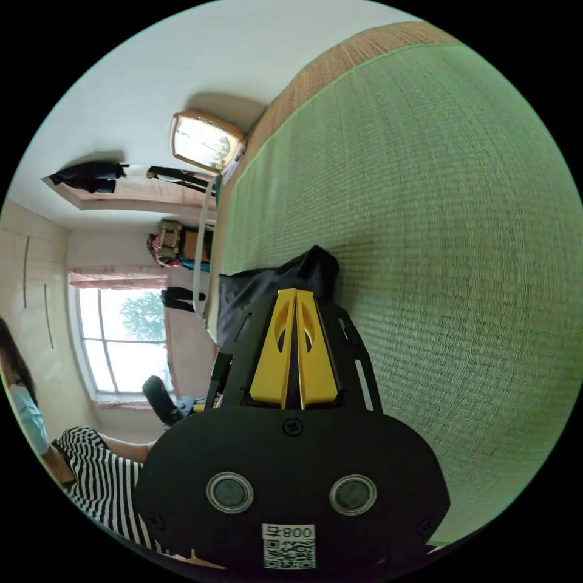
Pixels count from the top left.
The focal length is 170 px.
the surface at (173,376) depth (from camera) - 3.3 m
depth of the surface at (182,182) - 1.1 m
distance camera to the surface at (188,345) - 3.4 m
the surface at (173,376) / the surface at (163,325) distance - 1.3 m
farther from lens, the surface at (156,225) or the surface at (190,361) - the surface at (190,361)
measured depth of the surface at (163,325) - 3.2 m
